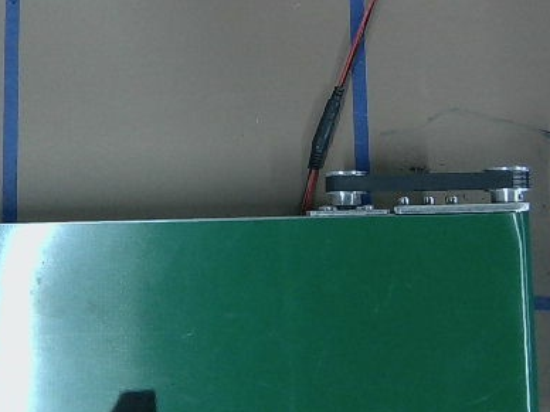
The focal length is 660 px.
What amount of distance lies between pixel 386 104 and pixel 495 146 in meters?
0.081

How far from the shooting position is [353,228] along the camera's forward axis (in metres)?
0.384

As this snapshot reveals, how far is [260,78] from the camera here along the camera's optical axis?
1.489 ft

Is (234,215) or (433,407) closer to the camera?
(433,407)

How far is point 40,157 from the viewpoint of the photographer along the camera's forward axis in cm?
46.0

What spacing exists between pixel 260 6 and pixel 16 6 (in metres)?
0.172

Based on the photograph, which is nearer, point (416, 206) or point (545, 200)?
point (416, 206)

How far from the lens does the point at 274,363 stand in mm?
387

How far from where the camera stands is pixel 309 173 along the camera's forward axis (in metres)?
0.447

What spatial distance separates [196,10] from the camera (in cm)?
45.6

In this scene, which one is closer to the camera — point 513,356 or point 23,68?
point 513,356

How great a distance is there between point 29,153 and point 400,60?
0.873 ft

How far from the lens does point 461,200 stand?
396 mm

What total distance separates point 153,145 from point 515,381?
0.275m

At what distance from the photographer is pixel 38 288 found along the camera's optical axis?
1.300ft

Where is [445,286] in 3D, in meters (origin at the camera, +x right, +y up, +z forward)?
(0.099, -0.047, 0.380)

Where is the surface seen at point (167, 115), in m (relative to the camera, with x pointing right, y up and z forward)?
(-0.074, 0.063, 0.456)

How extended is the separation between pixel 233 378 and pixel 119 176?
0.530 ft

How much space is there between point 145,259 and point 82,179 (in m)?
0.100

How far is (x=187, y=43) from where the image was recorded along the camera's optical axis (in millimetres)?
456

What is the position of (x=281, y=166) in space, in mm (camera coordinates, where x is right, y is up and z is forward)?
(4, 28, 452)
